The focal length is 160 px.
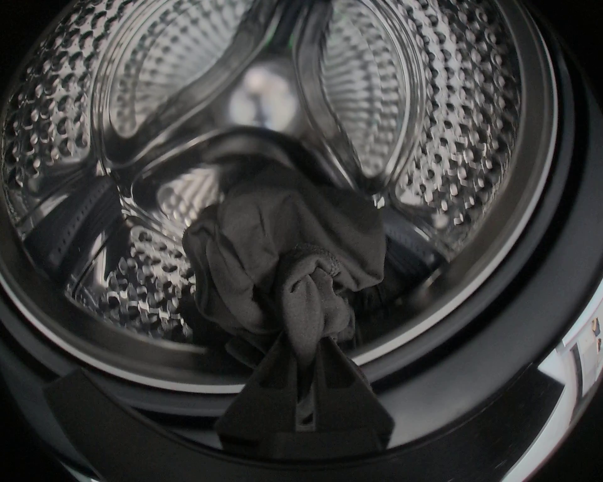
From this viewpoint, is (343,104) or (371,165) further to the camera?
(371,165)

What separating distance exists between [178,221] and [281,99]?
0.228 metres

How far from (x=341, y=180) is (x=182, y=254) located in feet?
0.915

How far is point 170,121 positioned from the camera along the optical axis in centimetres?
13.2

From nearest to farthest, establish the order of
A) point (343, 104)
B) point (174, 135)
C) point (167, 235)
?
point (174, 135)
point (343, 104)
point (167, 235)

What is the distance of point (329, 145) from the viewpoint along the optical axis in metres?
0.208

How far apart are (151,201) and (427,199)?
0.428m

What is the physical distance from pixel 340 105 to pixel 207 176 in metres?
0.208

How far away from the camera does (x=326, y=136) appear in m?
0.198

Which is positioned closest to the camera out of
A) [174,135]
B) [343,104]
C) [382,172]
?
[174,135]

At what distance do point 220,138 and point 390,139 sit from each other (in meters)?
0.273

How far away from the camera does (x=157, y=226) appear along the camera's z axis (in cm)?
20.9

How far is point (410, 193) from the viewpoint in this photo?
0.241 metres

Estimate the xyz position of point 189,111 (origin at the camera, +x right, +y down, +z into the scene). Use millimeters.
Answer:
(-125, -146, 131)

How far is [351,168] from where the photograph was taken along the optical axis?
0.809 ft

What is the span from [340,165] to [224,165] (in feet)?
0.552

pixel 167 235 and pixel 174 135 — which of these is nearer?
pixel 174 135

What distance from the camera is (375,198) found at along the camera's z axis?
287mm

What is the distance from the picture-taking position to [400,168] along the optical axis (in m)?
0.252

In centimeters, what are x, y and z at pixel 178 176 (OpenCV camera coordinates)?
(-16.9, -8.9, 18.5)

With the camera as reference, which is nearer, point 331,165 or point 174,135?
point 174,135

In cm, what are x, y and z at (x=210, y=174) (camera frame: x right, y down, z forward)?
(-12.3, -9.1, 19.6)

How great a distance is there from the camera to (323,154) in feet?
0.702
